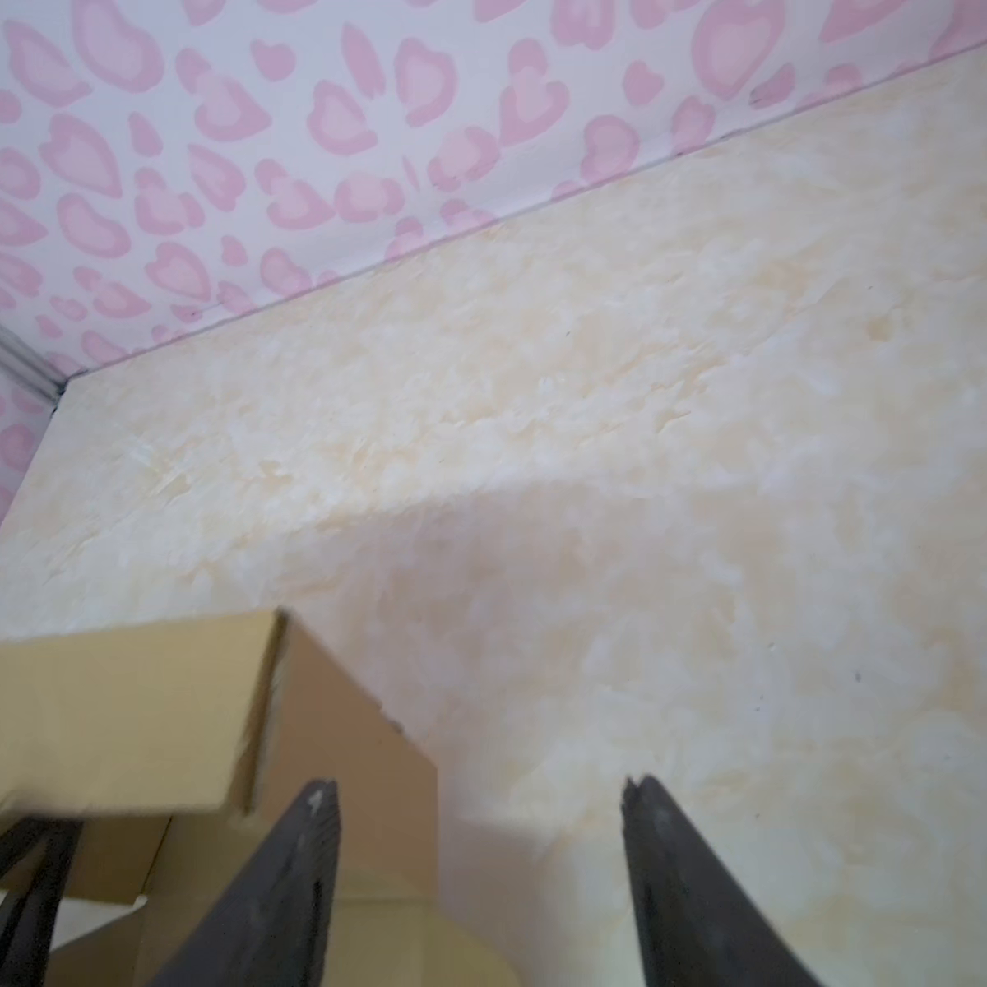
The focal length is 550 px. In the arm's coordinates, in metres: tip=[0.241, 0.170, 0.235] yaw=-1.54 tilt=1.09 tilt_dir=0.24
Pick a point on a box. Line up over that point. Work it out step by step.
Box: pixel (164, 731)
Where the gripper would land: (644, 857)
Offset right in the image ≈ -0.089 m
Offset up in the image ≈ 0.023 m
Image right, in the arm's axes = (cos(yaw), sin(yaw)) = (cos(-1.54), sin(-1.54)) = (0.031, -1.000)
Image up, in the arm's axes = (-sin(yaw), cos(yaw)) = (1.000, 0.031)
Move = offset right × image right + offset up × image up = -0.089 × (0.031, -1.000) + 0.023 × (1.000, 0.031) = (0.020, 0.090) m
Target = tip + move = (0.241, 0.170) + (0.020, 0.090) = (0.261, 0.260) m
Length of the move = √(0.020² + 0.090²) = 0.092 m
Lined up before moving (within 0.02 m)? 0.092 ≥ 0.02, so no
